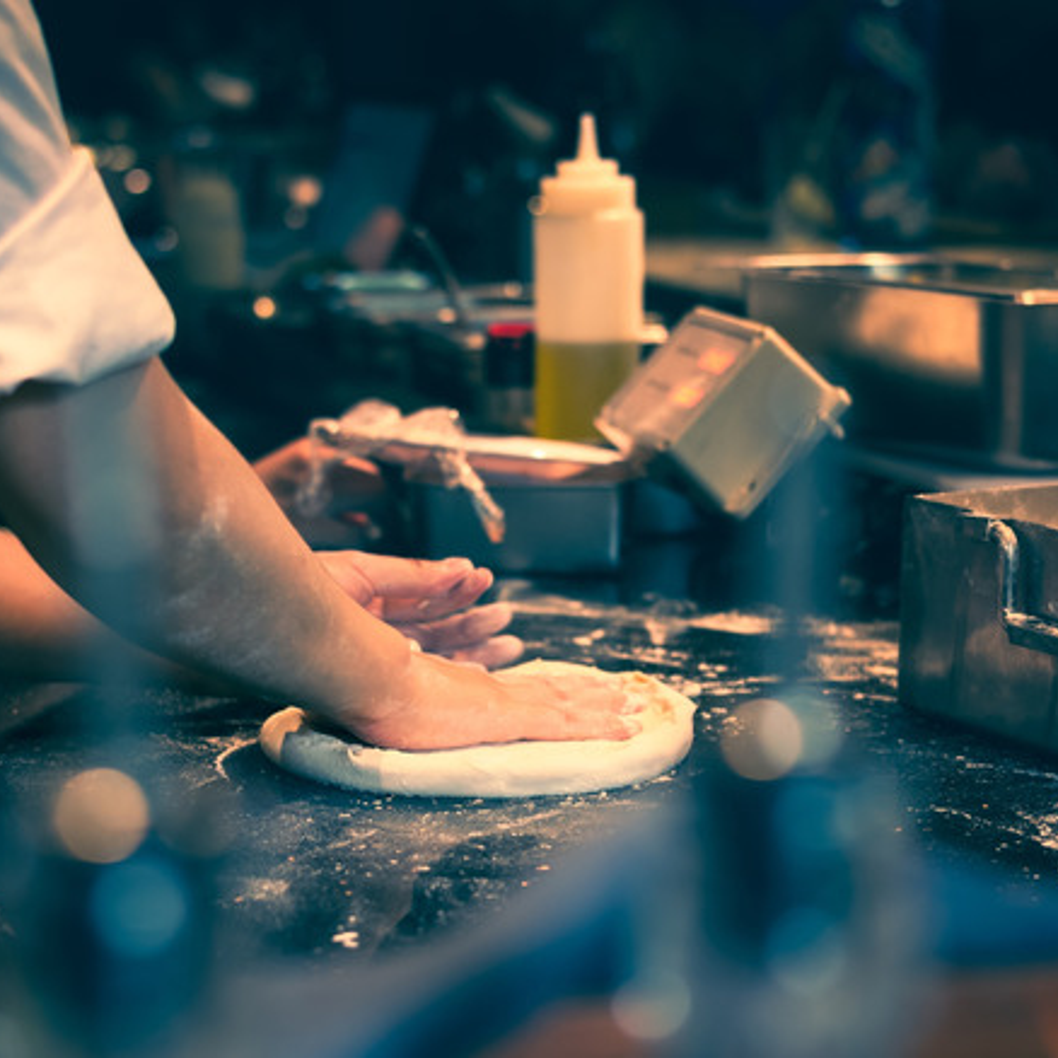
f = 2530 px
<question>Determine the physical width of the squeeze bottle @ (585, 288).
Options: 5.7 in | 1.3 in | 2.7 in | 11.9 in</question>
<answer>2.7 in</answer>
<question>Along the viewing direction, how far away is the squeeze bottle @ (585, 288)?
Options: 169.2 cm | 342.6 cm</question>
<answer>169.2 cm</answer>
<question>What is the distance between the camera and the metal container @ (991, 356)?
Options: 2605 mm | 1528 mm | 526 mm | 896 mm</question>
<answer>1528 mm</answer>
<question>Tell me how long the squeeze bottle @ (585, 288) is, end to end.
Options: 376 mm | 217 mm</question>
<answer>217 mm</answer>
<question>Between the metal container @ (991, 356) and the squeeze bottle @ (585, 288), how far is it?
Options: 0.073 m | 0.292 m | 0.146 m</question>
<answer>0.292 m</answer>
